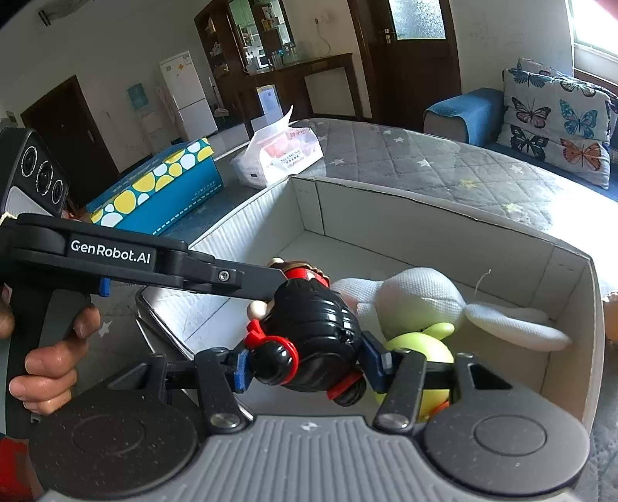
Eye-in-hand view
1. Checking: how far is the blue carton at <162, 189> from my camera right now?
Estimated at 385 millimeters.
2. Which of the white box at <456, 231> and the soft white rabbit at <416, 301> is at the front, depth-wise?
Pretty sure it's the soft white rabbit.
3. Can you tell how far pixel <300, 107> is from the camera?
I'd estimate 2673 millimeters.
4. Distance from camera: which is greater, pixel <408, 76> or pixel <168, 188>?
Pixel <408, 76> is deeper.
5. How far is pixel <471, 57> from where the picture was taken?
Close to 1210 millimeters.
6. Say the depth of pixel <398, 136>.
Somewhere near 480 millimeters.
